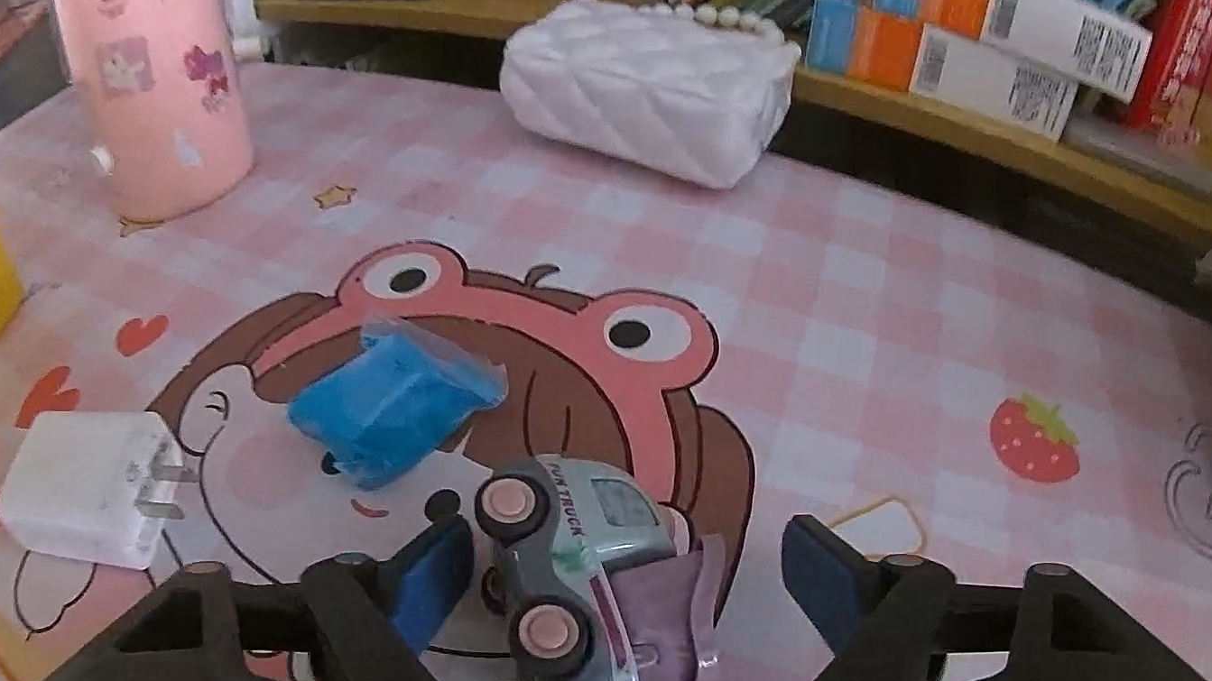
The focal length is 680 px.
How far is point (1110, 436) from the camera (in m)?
0.201
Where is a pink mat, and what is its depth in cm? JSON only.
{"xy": [828, 326], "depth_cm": 23.4}
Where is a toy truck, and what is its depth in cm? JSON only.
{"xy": [579, 578], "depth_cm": 11.9}
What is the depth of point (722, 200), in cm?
28.8
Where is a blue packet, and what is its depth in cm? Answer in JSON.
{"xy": [391, 413], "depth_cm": 17.3}
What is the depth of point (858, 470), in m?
0.189
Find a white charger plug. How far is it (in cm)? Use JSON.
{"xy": [87, 487], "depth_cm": 13.7}
